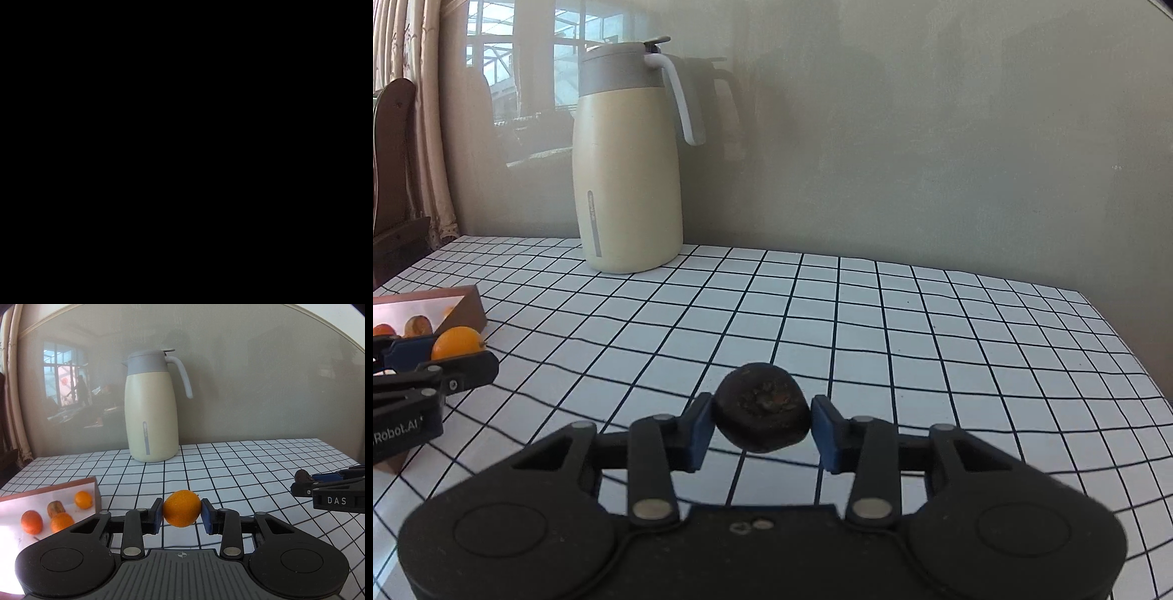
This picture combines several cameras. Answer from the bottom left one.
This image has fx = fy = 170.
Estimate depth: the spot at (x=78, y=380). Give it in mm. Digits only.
440
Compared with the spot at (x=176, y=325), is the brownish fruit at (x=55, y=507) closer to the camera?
yes
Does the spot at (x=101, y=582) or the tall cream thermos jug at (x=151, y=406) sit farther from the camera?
tall cream thermos jug at (x=151, y=406)
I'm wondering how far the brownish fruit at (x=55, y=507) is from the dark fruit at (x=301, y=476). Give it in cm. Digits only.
37.9
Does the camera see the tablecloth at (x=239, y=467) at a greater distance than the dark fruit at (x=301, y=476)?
yes
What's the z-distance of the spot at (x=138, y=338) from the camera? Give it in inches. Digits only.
16.0
